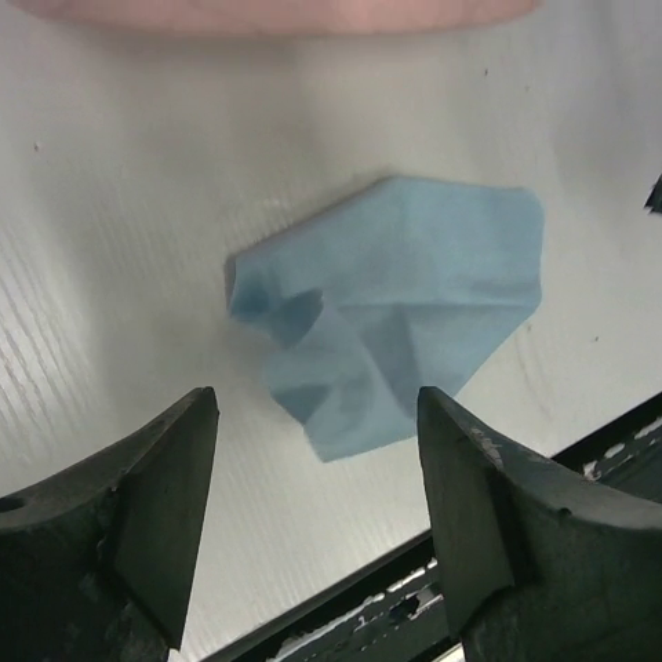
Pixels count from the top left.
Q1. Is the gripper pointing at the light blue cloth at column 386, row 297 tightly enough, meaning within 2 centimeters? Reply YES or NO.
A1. NO

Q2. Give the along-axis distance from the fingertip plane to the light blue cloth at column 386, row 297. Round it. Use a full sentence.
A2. The forward distance from the fingertips along the approach axis to the light blue cloth at column 386, row 297 is 6 centimeters.

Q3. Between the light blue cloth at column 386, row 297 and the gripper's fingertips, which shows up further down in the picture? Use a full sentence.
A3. In the picture, the gripper's fingertips appear further down.

